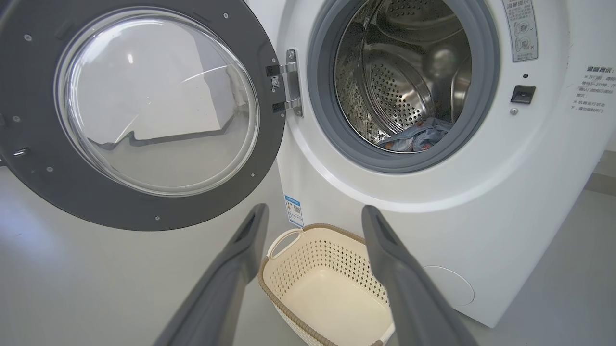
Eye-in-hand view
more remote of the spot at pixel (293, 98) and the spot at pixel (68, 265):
The spot at pixel (68, 265).
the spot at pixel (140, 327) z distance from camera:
514 millimetres.
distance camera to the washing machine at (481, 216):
353 millimetres.
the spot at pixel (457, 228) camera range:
387 millimetres.
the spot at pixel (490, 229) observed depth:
353 millimetres.
